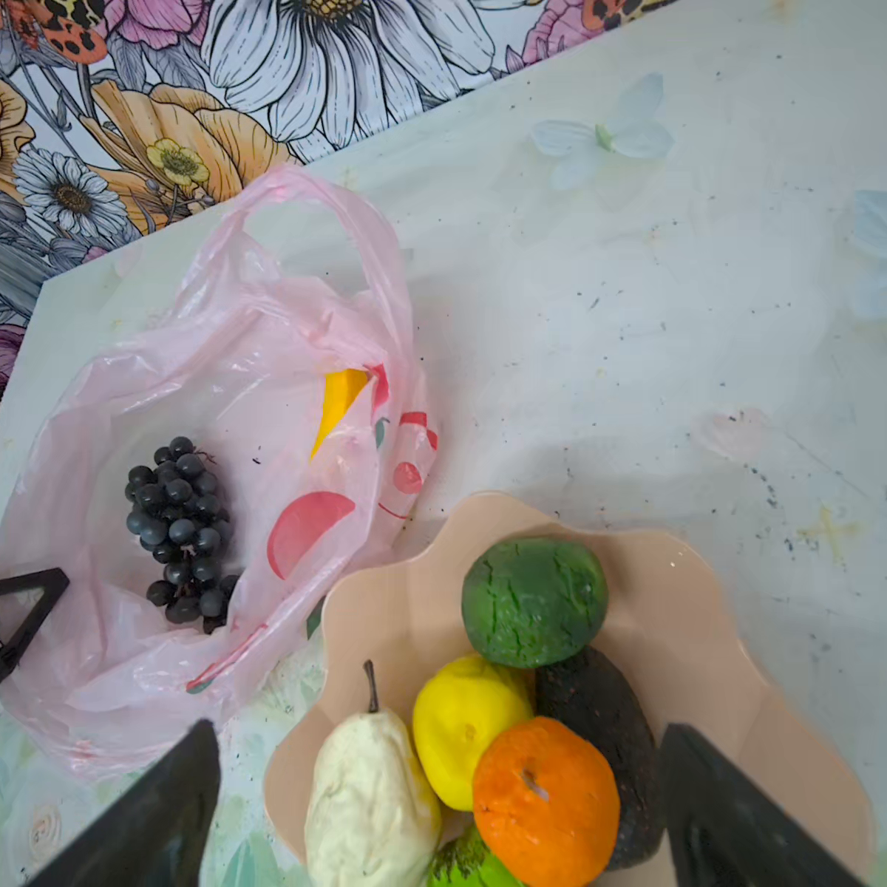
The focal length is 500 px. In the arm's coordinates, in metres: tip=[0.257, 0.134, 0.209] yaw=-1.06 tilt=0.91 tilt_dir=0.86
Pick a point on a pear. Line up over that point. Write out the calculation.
Pear: at (369, 792)
Spot straight below the gripper: (569, 708)
Error right in the image ≈ -0.083 m
Error up in the image ≈ -0.030 m
Image right, in the arm's axes = (cos(yaw), sin(yaw)) = (cos(-1.06), sin(-1.06)) = (0.489, -0.872)
Image up, in the arm's axes = (-sin(yaw), cos(yaw)) = (0.872, 0.489)
Move = error right × image right + error up × image up = -0.083 × (0.489, -0.872) + (-0.030) × (0.872, 0.489) = (-0.067, 0.058) m
Goal = tip + move = (0.257, 0.134) + (-0.067, 0.058) = (0.190, 0.192) m
Length of the move = √((-0.067)² + 0.058²) = 0.089 m
Lined up already (within 0.02 m)? 0.089 ≥ 0.02, so no
